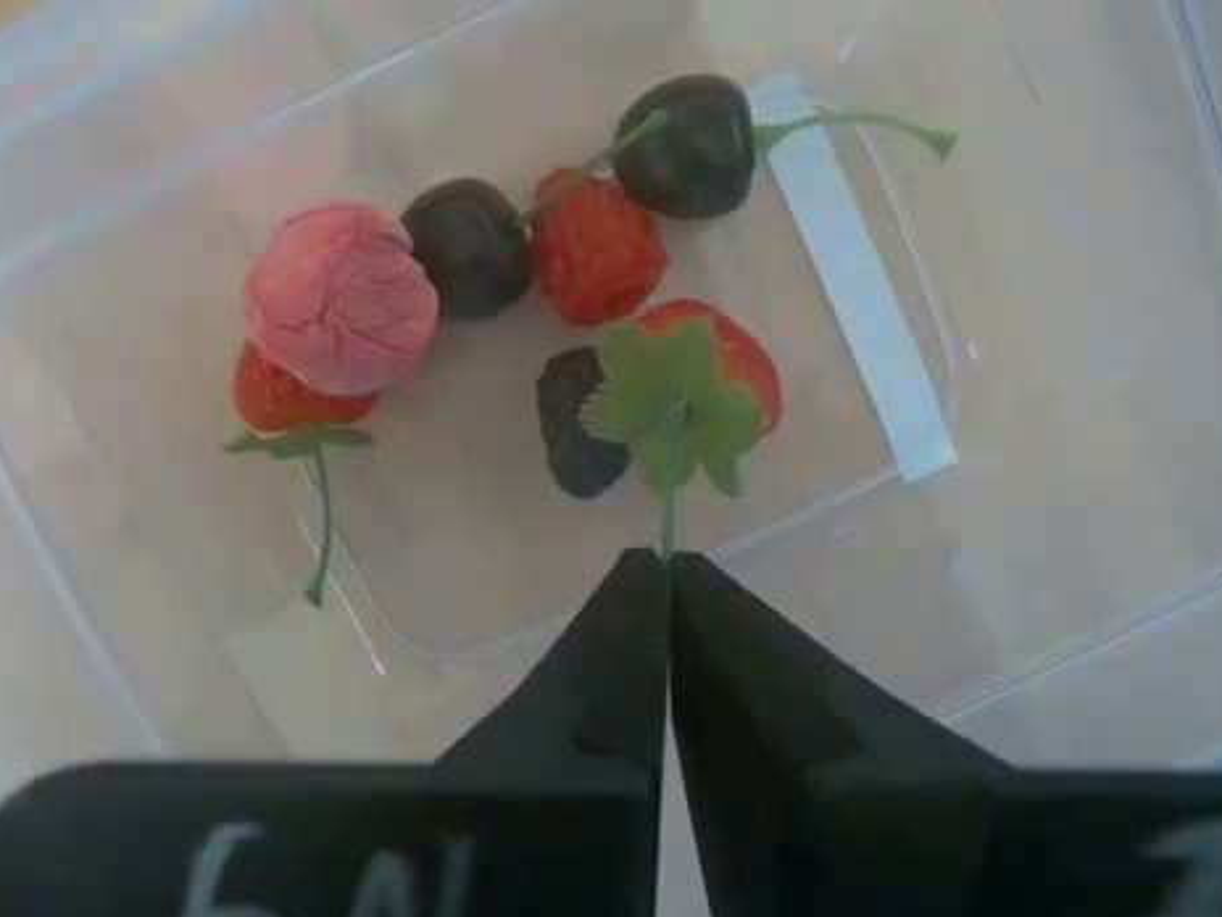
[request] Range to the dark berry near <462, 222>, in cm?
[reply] 14.0 cm, roughly.
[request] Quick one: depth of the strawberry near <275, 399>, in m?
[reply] Maybe 0.141 m.
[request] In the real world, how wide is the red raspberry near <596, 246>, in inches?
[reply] I'd say 0.9 in.
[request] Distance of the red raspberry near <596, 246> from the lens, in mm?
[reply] About 141 mm from the camera.
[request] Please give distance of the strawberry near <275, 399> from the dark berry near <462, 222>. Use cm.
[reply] Best guess: 4.2 cm.
